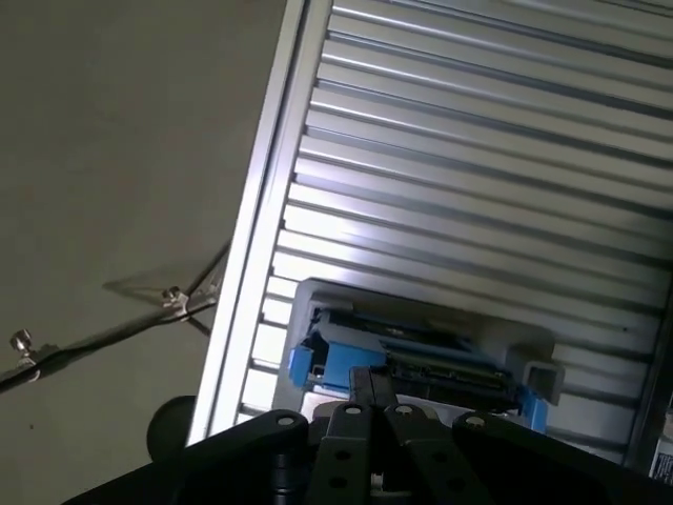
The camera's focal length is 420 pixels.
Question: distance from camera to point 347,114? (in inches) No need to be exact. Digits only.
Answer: 14

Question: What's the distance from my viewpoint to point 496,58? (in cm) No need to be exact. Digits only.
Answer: 34

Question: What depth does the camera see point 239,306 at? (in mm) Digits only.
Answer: 351

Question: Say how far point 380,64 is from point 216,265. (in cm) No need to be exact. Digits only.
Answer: 89

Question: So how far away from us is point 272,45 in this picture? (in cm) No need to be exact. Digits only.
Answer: 115

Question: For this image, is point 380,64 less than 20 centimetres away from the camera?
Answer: nope

